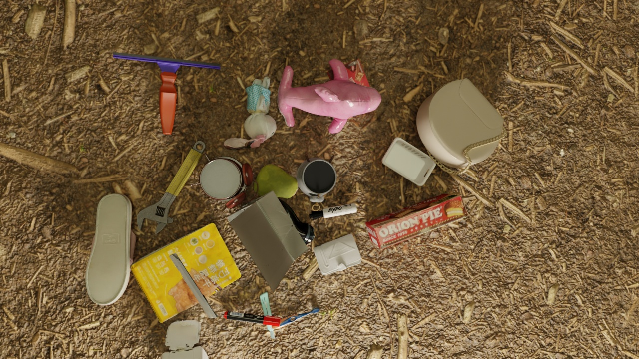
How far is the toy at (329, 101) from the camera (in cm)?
112.6
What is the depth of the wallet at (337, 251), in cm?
120.8
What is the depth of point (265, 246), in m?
0.943
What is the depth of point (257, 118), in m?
1.103
